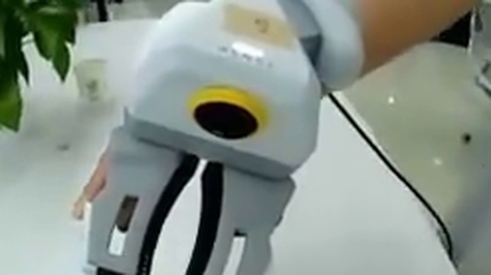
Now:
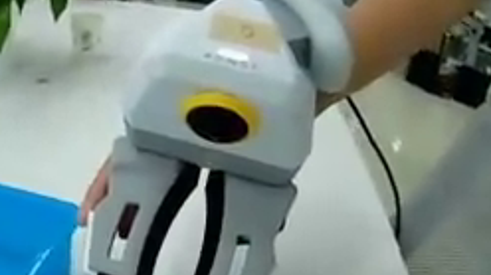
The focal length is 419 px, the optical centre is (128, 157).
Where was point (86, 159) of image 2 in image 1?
hidden
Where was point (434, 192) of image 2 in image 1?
[479, 200]
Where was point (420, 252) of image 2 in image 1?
[470, 257]
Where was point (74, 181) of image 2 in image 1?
hidden
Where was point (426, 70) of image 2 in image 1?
hidden
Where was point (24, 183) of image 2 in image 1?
out of view
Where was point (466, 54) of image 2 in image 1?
out of view
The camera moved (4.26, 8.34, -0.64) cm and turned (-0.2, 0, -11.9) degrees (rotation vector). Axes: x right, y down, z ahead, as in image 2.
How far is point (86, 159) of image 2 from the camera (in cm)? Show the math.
Same point in image 1: hidden, so can't triangulate
Estimated depth ≈ 44.2 cm
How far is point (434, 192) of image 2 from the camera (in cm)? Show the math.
Same point in image 1: (479, 200)
Lens distortion: too large to triangulate
Estimated depth ≈ 32.9 cm
